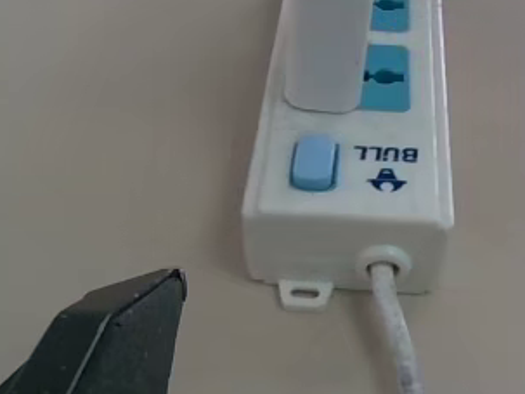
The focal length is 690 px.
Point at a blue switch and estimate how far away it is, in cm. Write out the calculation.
Location: (316, 150)
Edge pixels: (291, 160), (336, 164)
Size in the image = √((336 − 291)² + (164 − 160)²) = 45 px
Actual size ≈ 1.3 cm
Distance = focal length × actual size ÷ size in the image = 690 × 1.3 ÷ 45 = 19.9 cm
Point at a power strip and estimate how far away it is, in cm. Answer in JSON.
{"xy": [350, 190], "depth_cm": 18.9}
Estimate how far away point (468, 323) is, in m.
0.208
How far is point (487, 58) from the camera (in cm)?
28.5
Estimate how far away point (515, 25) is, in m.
0.300
